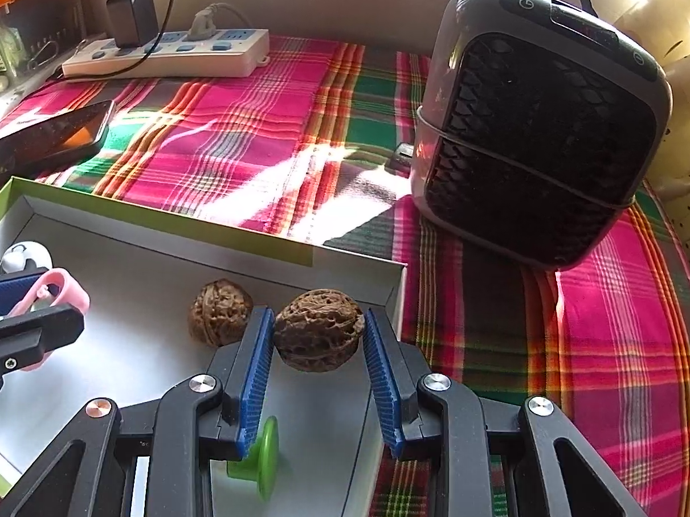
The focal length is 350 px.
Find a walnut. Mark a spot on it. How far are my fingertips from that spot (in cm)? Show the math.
Where the fingertips would meet: pixel (317, 324), depth ≈ 12.9 cm
Walnut: pixel (318, 330), depth ≈ 10.6 cm
Ahead = object depth − fingertip depth = 10.6 − 12.9 = -2.3 cm
Right of the fingertips ≈ 0.0 cm
Down from the fingertips ≈ -0.5 cm
Distance = √(ahead² + right² + down²) = √((-2.3)² + 0.0² + (-0.5)²) = 2.4 cm
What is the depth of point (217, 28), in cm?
33.2
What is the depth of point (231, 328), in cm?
12.9
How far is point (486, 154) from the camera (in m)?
0.14
